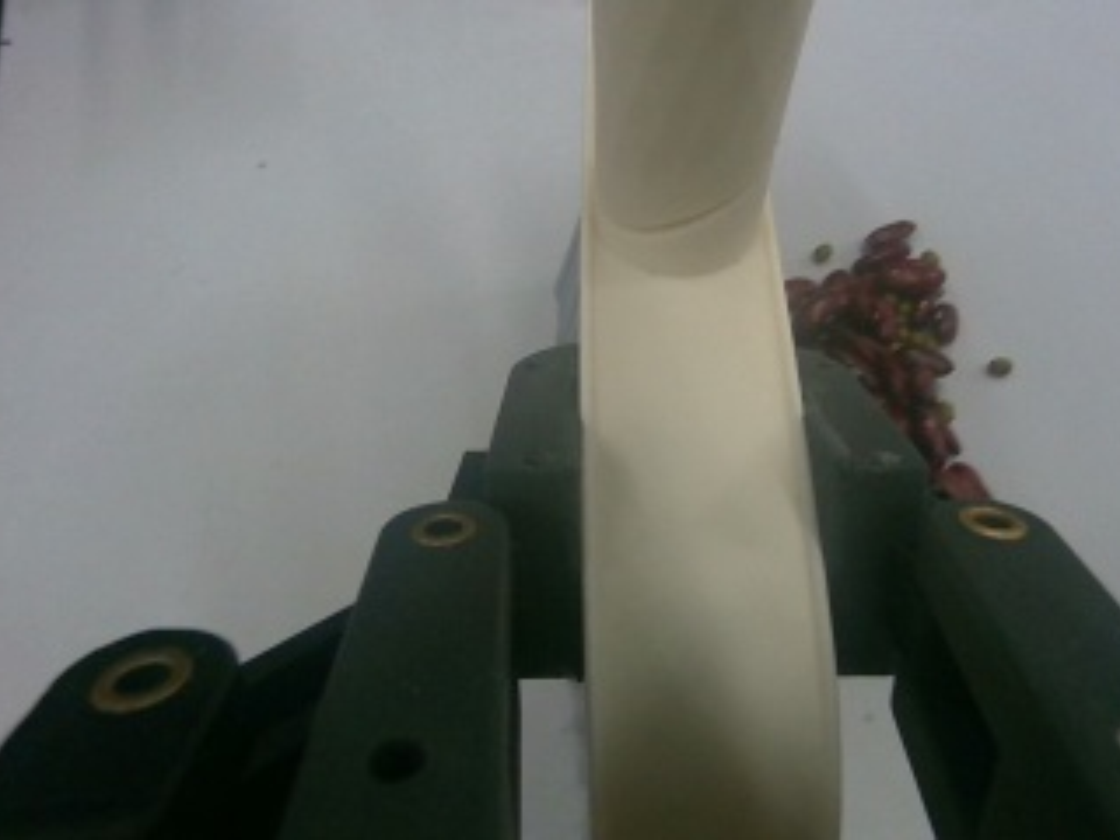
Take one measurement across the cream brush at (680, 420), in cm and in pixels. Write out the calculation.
Real size ≈ 2.5 cm
Opposite edges: (582, 423), (799, 417)
Apparent size = sqrt((799 - 582)^2 + (423 - 417)^2) = 217 px
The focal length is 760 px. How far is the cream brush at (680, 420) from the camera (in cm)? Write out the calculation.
Distance from the camera = focal length * real size / apparent size = 760 * 2.5 / 217 = 8.8 cm
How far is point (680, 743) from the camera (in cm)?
7.2
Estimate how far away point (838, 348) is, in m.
0.189
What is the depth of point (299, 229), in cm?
22.7
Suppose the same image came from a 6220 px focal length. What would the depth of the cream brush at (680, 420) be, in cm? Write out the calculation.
Distance from the camera = focal length * real size / apparent size = 6220 * 2.5 / 217 = 71.7 cm
